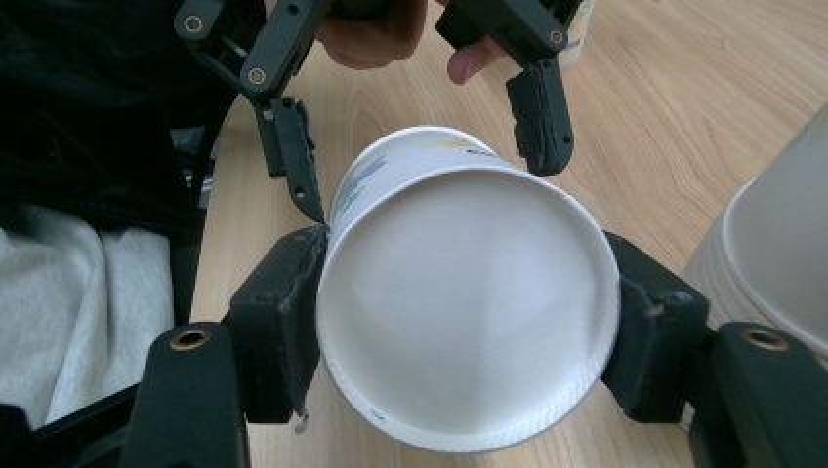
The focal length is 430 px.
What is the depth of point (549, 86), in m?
0.15
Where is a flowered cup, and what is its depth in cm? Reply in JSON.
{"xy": [469, 301], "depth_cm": 7.7}
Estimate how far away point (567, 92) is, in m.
0.32
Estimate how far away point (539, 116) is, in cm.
15.4
